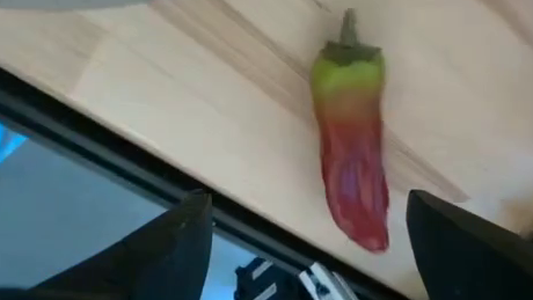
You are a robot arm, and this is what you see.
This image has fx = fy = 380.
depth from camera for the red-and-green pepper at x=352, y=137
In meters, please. Depth: 0.176 m.
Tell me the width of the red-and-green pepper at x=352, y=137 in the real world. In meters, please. About 0.030 m, judging by the image.
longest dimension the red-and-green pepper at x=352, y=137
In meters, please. Somewhere around 0.122 m.
